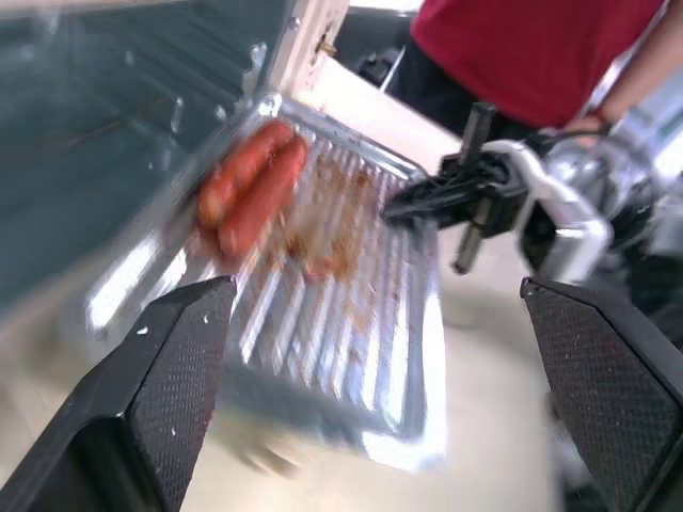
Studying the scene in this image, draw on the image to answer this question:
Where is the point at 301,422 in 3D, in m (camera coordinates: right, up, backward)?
(-0.015, -0.063, -0.159)

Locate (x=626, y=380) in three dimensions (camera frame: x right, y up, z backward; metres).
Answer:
(0.045, -0.019, -0.065)

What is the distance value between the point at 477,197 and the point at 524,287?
179mm

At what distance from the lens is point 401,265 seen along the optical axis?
0.249 m

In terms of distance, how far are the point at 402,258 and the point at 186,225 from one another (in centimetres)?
12.4

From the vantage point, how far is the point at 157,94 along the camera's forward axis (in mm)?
316

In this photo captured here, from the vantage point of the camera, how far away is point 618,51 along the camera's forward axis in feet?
2.489

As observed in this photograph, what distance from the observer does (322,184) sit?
27.4cm

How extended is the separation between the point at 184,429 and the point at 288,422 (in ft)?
0.306

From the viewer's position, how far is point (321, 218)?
0.825 ft

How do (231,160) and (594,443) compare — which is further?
(231,160)

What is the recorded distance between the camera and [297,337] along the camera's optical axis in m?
0.188

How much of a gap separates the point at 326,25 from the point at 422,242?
17.7 cm

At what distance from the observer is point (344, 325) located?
205mm

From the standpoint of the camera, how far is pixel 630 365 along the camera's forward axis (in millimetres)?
65

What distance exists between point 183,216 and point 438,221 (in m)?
0.159

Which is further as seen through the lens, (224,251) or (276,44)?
(276,44)

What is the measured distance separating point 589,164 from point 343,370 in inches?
10.43

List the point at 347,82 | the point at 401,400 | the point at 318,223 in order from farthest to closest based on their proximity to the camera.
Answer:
the point at 347,82 > the point at 318,223 > the point at 401,400

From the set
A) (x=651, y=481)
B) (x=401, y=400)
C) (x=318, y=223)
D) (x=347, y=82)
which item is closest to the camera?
(x=651, y=481)

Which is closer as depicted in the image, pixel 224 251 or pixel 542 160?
pixel 224 251

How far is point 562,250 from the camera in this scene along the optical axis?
9.41 inches

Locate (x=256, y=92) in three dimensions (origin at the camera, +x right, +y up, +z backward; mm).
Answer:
(-62, 120, -303)
